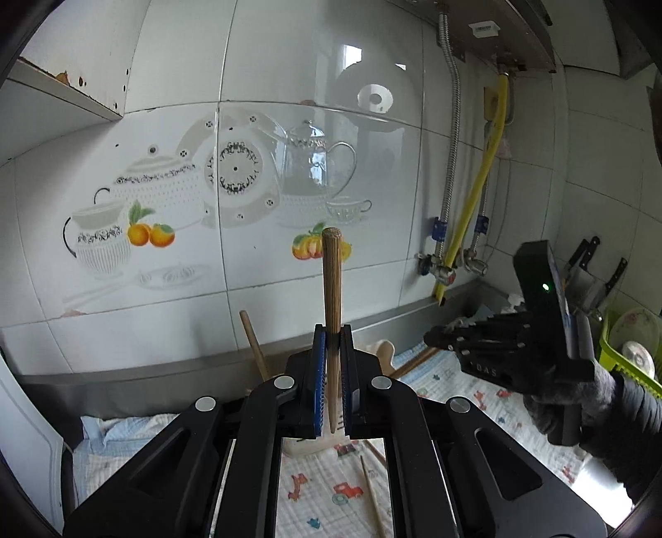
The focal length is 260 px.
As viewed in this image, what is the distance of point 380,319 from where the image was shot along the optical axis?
485mm

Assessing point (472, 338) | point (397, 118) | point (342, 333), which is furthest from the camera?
point (397, 118)

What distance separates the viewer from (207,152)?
25.3 centimetres

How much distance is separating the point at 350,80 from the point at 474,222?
15.81 inches

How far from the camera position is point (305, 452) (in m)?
0.32

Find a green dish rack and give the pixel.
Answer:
(633,344)

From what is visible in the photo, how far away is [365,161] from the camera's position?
14.23 inches

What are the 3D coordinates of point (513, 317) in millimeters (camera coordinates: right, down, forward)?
(191, 52, 218)

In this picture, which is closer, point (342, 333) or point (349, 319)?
point (342, 333)

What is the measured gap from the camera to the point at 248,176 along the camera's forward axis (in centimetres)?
29.1

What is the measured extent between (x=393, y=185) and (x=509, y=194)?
1.276ft

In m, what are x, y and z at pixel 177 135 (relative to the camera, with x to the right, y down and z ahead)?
(-0.182, -0.154, 0.226)

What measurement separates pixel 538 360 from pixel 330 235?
179mm

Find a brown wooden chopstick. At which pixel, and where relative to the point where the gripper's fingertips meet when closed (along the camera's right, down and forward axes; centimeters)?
(332,290), offset (-0.1, -2.5, -2.4)

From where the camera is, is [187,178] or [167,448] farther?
[187,178]

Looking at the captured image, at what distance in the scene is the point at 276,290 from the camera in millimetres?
373

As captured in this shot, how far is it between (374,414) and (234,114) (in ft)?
1.05

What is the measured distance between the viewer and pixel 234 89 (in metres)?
0.24

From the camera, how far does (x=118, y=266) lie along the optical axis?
9.49 inches
